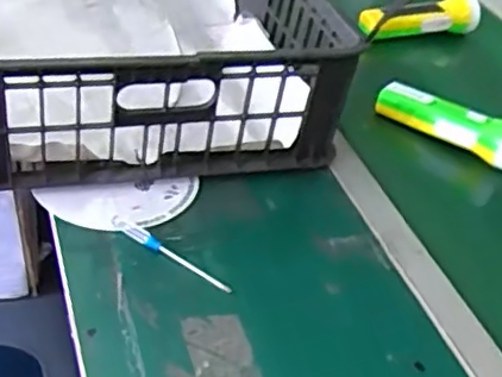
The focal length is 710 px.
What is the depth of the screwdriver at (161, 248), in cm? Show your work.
Edges: (113, 219), (232, 290)
Real size across the view: about 12.5 cm
Apparent size = sqrt((232 - 113)^2 + (290 - 219)^2) = 139 px
Depth = focal length * real size / apparent size = 710 * 12.5 / 139 = 63.8 cm
